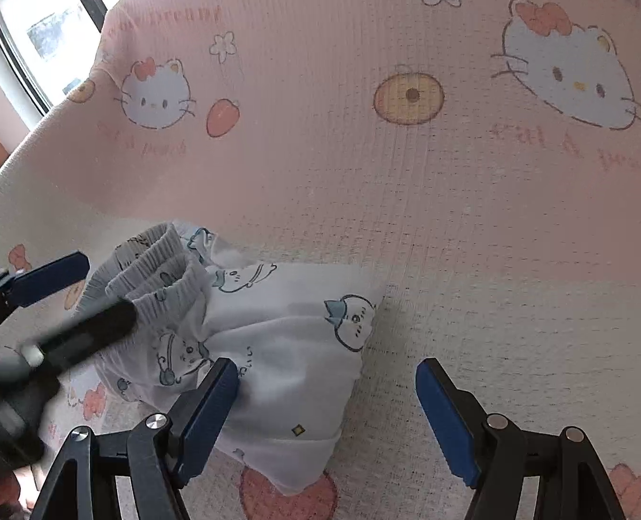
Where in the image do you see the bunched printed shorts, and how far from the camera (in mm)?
[276, 352], 119 millimetres
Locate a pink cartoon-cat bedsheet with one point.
[473, 191]
